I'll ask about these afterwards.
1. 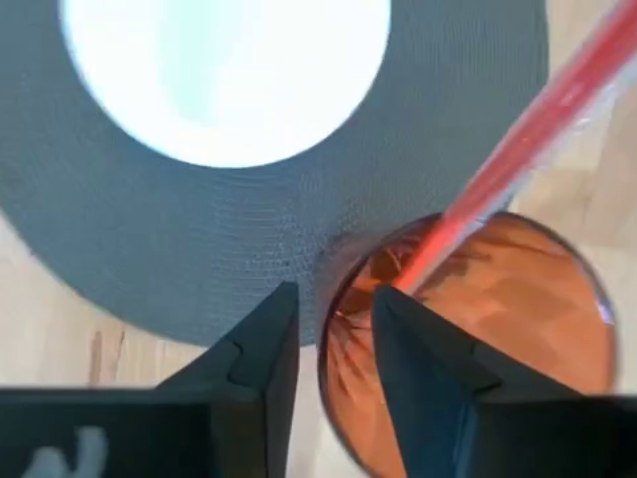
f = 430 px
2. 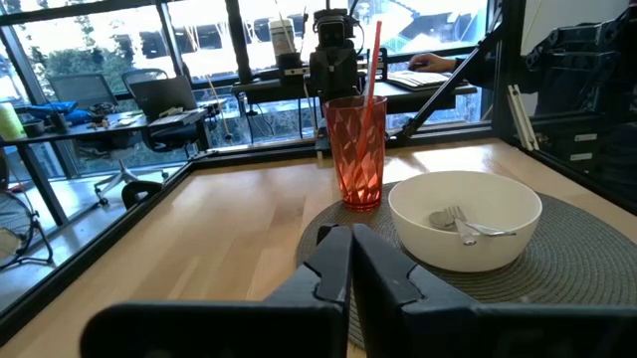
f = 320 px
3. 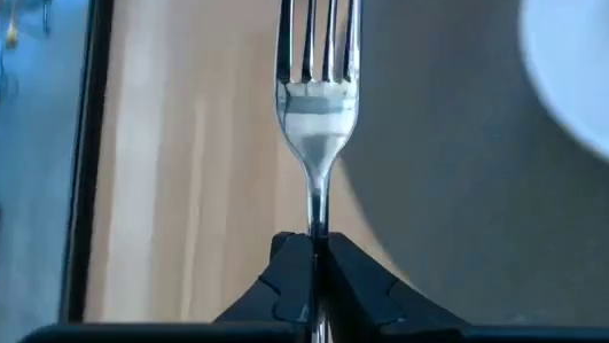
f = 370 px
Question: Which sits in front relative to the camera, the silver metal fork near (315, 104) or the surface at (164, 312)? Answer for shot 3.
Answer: The silver metal fork near (315, 104).

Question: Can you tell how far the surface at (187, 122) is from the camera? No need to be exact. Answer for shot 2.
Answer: 185 cm.

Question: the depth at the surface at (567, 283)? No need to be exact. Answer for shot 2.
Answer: 30 cm.

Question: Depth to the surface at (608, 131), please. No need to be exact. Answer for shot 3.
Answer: 17 cm.

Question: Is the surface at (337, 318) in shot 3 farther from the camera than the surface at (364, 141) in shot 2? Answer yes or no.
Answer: No.

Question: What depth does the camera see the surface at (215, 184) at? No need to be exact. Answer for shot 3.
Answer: 34 cm.

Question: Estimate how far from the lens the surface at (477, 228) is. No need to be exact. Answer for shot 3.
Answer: 23 cm.

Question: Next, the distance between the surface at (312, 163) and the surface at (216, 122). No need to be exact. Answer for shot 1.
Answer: 7 cm.

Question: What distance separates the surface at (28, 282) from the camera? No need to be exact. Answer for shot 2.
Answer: 175 cm.

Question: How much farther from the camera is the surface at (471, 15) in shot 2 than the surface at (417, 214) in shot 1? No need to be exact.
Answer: 258 cm.

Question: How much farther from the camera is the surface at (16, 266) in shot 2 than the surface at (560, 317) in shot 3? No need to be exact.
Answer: 171 cm.

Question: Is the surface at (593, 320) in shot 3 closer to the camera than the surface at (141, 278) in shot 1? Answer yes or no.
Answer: Yes.

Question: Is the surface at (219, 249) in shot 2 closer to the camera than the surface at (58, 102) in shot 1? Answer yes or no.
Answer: No.

